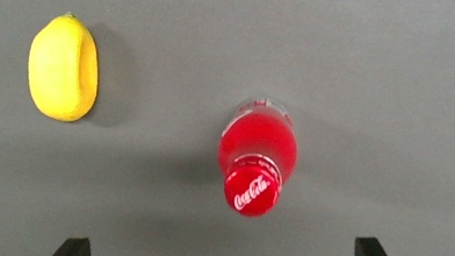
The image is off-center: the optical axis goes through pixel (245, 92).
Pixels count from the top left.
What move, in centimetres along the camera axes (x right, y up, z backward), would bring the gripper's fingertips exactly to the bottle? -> 1.6, 2.3, -7.2
